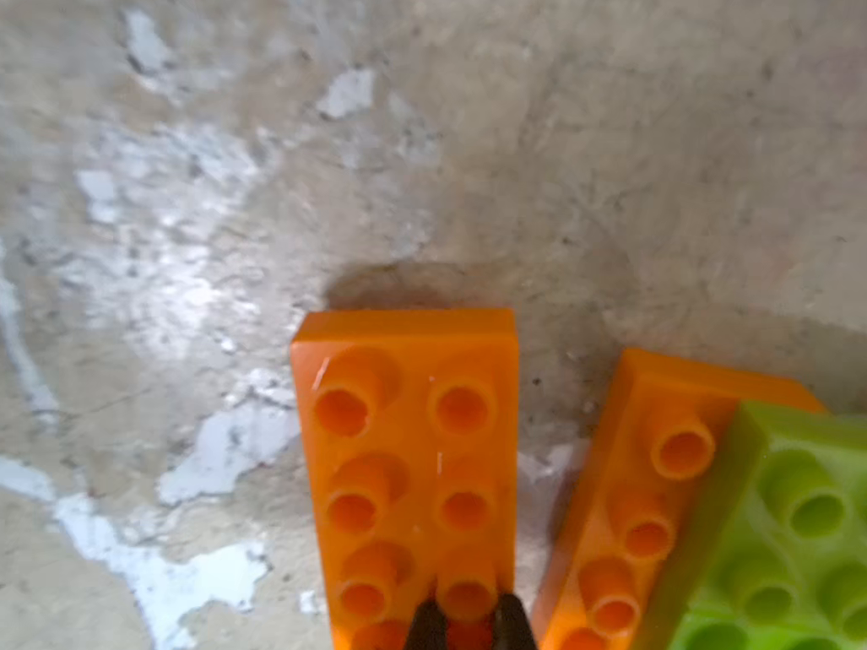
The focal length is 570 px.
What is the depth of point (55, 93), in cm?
7.8
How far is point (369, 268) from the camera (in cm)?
8.8
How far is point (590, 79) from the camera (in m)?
0.078
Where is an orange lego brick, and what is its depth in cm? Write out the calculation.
Pixel: (405, 378)
Endpoints: (314, 503), (514, 500)
Size in pixels = √((514 - 314)² + (503 - 500)²) = 200 px
True size ≈ 3.0 cm
Distance from the camera = focal length × true size / size in pixels = 570 × 3.0 / 200 = 8.6 cm
